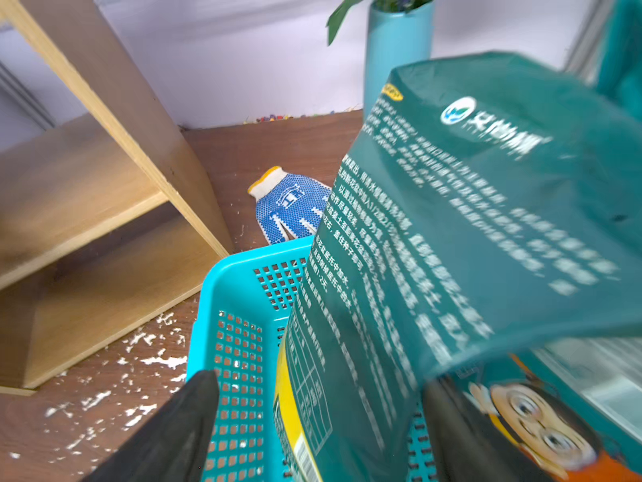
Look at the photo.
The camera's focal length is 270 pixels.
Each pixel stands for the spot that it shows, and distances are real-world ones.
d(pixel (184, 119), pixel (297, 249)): 565 mm
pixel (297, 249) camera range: 273 mm
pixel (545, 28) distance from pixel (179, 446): 713 mm
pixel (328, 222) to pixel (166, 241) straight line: 391 mm
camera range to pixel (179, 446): 78 mm
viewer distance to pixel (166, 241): 438 mm
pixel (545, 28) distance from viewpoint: 477 mm
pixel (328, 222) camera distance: 147 mm
